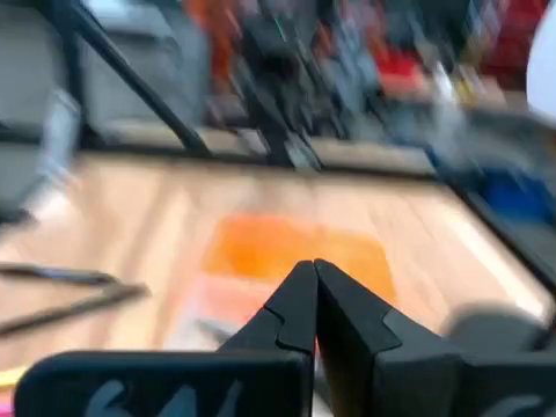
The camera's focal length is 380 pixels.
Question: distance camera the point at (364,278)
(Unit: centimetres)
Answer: 46.2

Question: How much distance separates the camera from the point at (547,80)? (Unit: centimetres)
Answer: 24.7

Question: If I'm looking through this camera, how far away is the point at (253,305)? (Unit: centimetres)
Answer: 38.9

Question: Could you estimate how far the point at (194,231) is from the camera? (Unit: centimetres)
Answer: 52.2

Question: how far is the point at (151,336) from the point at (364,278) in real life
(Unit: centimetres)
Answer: 25.4

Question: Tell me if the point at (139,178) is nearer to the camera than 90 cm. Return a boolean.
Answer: true

